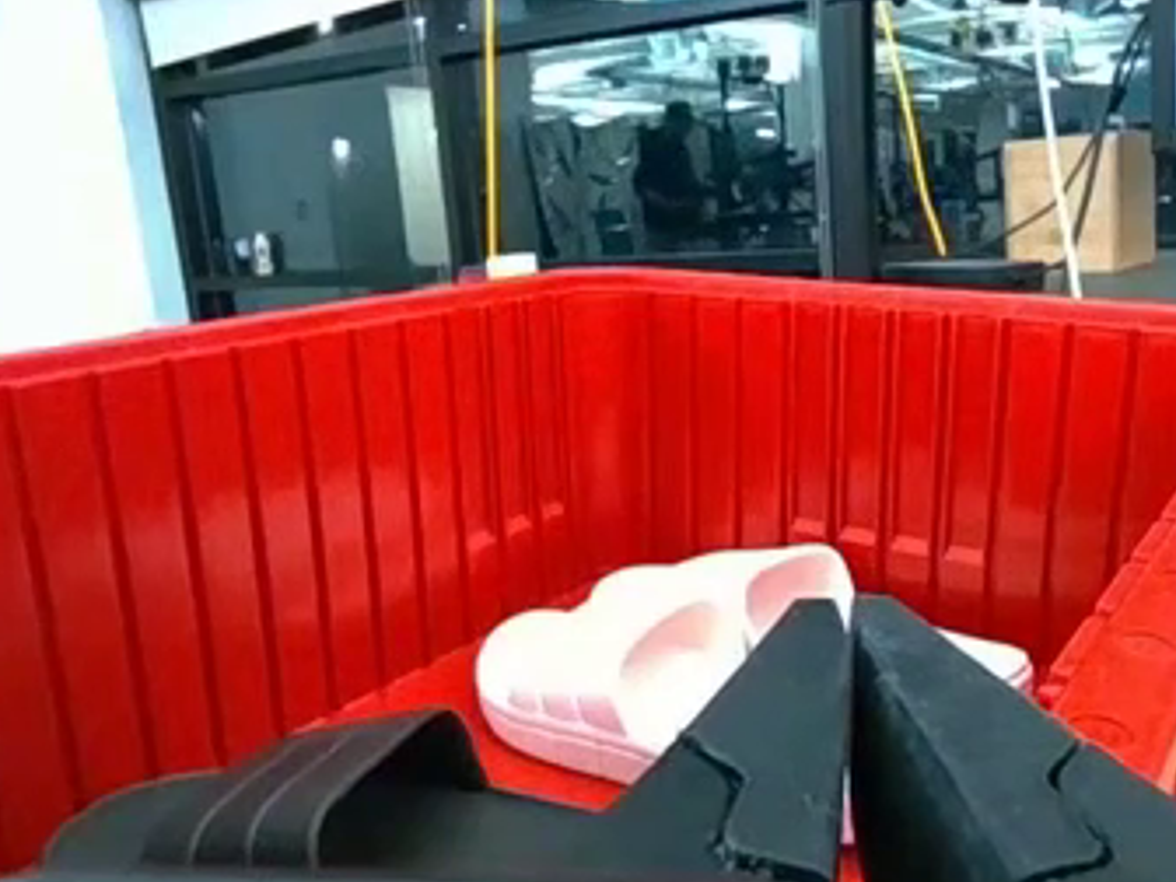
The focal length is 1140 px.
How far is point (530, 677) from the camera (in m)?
0.546
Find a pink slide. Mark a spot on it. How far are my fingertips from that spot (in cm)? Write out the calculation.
Where the fingertips would meet: pixel (846, 654), depth ≈ 11.0 cm
Pink slide: pixel (666, 638), depth ≈ 53.4 cm
Ahead = object depth − fingertip depth = 53.4 − 11.0 = 42.4 cm
Right of the fingertips ≈ -4.5 cm
Down from the fingertips ≈ 6.7 cm
Total distance = √(ahead² + right² + down²) = √(42.4² + (-4.5)² + 6.7²) = 43.2 cm
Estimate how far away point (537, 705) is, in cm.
53.4
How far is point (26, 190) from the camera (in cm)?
484.4
